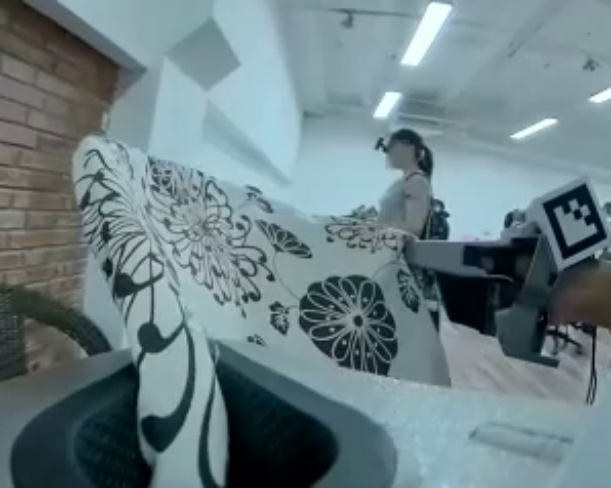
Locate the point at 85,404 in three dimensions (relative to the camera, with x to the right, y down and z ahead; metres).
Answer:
(-0.048, 0.041, 0.059)

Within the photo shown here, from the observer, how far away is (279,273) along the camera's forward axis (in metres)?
0.197

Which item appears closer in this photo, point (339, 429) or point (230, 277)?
point (339, 429)

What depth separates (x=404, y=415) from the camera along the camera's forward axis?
75mm

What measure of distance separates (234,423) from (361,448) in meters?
0.043

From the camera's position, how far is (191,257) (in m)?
0.144

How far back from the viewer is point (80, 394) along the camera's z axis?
0.202ft

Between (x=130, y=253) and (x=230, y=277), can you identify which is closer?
(x=130, y=253)

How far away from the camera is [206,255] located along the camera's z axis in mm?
153

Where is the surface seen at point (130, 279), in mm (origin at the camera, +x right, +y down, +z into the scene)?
(-52, 13, 84)

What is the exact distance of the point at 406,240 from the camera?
1.066 feet

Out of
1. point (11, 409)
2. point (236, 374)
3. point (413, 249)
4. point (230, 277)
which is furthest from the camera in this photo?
point (413, 249)

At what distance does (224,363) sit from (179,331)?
16mm

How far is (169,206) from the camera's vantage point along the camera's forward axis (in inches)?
5.51

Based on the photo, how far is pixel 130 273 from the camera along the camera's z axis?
0.085m

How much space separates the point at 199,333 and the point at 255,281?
94mm

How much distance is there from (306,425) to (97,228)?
8.5cm

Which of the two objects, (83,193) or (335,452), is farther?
(83,193)

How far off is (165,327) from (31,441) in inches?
1.78

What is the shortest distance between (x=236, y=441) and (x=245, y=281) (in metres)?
0.098

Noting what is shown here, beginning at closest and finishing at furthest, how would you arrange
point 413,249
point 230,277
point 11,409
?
point 11,409, point 230,277, point 413,249

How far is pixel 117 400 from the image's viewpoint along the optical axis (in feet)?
0.219

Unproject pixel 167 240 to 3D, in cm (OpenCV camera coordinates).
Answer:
(-6.2, 0.0, 13.3)
